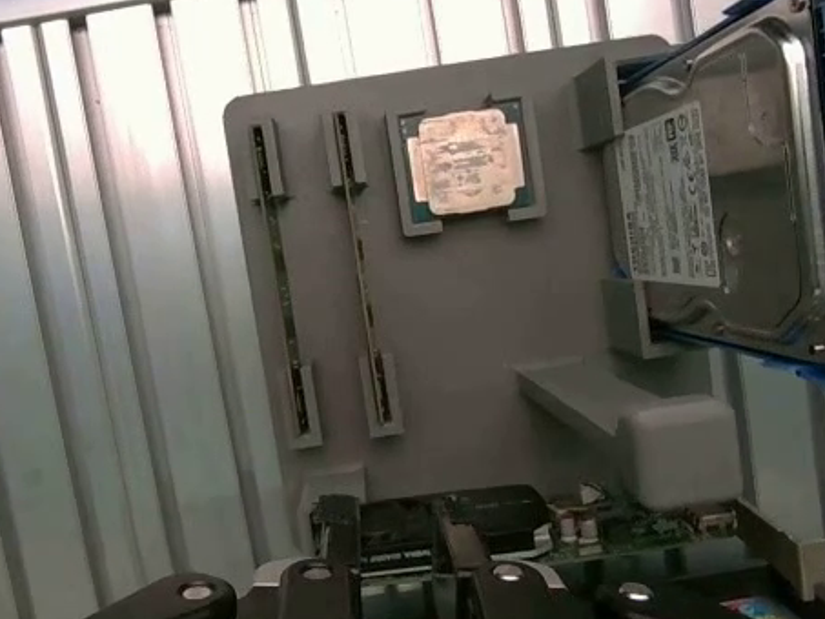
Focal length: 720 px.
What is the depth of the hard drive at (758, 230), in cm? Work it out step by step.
True size ≈ 10.1 cm
Opposite edges: (734, 23), (774, 356)
Size in the image = √((774 − 734)² + (356 − 23)²) = 335 px
Depth = focal length × true size ÷ size in the image = 720 × 10.1 ÷ 335 = 21.7 cm
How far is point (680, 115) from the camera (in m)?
0.245
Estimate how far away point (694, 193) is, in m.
0.244
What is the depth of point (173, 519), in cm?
34.4
